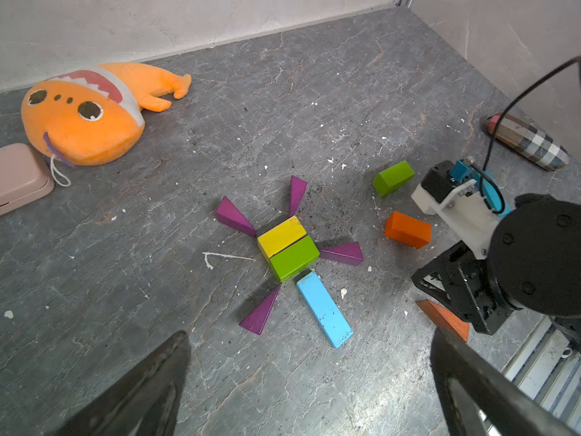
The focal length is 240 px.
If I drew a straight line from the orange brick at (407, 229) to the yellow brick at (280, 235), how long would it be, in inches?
7.3 in
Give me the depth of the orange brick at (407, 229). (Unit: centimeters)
34.2 cm
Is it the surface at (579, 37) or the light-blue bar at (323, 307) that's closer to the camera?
The light-blue bar at (323, 307)
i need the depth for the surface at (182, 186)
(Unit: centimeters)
36.8 cm
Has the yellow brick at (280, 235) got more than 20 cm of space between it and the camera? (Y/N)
Y
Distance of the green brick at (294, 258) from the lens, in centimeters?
31.0 cm
